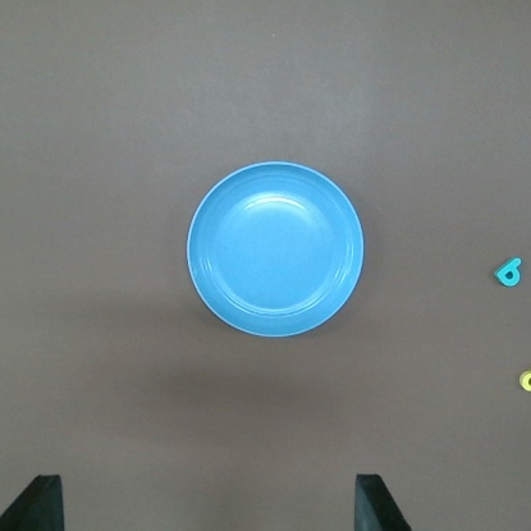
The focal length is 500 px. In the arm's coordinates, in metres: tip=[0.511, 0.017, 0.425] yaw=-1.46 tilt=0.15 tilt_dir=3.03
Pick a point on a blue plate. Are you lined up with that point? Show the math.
Blue plate: pixel (277, 234)
Spot straight below the gripper: (245, 268)
Error right in the picture: about 0.036 m
Error up in the picture: about 0.038 m
Picture right, in the arm's axes = (cos(yaw), sin(yaw)) = (cos(-1.46), sin(-1.46)) = (0.111, -0.994)
Picture up, in the arm's axes = (-sin(yaw), cos(yaw)) = (0.994, 0.111)
Move = error right * picture right + error up * picture up = 0.036 * (0.111, -0.994) + 0.038 * (0.994, 0.111) = (0.042, -0.032) m
New position = tip + move = (0.511, 0.017) + (0.042, -0.032) = (0.553, -0.015) m
Distance to move = sqrt(0.042^2 + (-0.032)^2) = 0.053 m
Lined up (within 0.02 m)? 0.053 >= 0.02, so no
